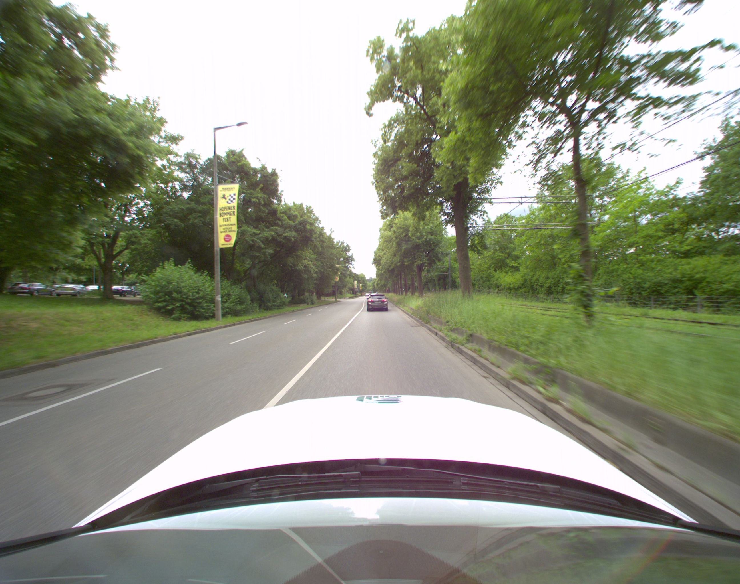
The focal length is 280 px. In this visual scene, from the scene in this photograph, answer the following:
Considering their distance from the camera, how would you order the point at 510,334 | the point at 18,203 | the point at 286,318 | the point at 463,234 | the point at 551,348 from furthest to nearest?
the point at 286,318, the point at 463,234, the point at 18,203, the point at 510,334, the point at 551,348

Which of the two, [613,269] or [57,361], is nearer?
[57,361]

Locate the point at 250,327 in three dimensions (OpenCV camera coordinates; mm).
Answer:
(-6352, 1867, 14114)

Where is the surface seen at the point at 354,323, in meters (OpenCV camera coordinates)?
(-1.08, 1.68, 14.40)

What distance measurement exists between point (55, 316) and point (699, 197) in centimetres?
3513

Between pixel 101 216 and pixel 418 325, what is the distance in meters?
12.5

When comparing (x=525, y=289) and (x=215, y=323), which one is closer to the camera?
(x=215, y=323)

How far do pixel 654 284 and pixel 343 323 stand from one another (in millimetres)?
20546

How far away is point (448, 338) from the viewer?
796 cm

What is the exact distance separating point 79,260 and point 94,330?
2892 millimetres

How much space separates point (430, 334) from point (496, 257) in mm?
41196

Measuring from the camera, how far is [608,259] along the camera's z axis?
27258 millimetres

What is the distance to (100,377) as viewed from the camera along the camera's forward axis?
552cm

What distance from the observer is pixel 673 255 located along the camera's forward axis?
61.7ft

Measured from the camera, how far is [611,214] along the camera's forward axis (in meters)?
21.0

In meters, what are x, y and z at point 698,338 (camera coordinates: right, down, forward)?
(4.05, 0.60, 3.47)

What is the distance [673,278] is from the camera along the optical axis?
17247 millimetres

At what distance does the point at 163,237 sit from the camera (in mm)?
26579

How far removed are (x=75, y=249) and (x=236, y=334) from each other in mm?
5979

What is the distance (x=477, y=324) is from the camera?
7640 mm

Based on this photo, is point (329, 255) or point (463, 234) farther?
point (329, 255)

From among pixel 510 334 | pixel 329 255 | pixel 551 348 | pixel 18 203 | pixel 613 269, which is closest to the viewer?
pixel 551 348

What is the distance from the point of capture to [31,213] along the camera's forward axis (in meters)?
8.73
